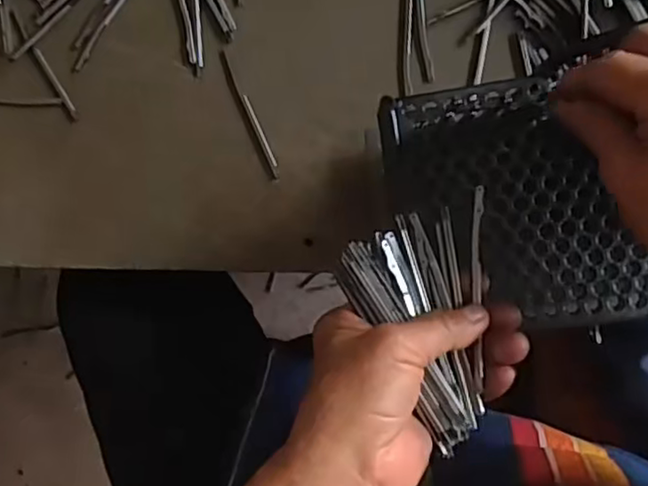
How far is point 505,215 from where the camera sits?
366mm

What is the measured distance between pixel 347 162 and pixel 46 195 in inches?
8.87

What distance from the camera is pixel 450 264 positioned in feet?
1.098

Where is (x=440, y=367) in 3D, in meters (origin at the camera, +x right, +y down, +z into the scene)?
(0.059, 0.063, 0.327)

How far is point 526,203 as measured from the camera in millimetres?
367

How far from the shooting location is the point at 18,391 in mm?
1002

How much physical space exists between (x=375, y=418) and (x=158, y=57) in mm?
331

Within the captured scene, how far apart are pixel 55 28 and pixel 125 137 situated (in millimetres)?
109

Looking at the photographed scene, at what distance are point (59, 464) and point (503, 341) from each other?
91.2 cm

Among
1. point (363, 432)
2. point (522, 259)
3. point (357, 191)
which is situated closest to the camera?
point (363, 432)

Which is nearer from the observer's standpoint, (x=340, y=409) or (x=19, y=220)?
(x=340, y=409)

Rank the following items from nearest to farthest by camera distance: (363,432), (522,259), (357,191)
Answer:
(363,432) < (522,259) < (357,191)

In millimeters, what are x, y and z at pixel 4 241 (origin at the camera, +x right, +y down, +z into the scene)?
(-235, -1, 470)

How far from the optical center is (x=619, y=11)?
17.42 inches

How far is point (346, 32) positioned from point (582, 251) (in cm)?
23.6

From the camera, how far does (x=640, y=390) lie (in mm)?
409

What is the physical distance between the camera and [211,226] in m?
0.466

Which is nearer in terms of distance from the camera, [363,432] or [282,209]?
[363,432]

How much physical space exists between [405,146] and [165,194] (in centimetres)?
19.0

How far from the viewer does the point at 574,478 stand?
344 mm

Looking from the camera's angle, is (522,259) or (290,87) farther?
(290,87)

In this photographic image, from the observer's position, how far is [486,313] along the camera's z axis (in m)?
0.323

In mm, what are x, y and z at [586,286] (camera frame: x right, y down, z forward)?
(146, 24, 361)
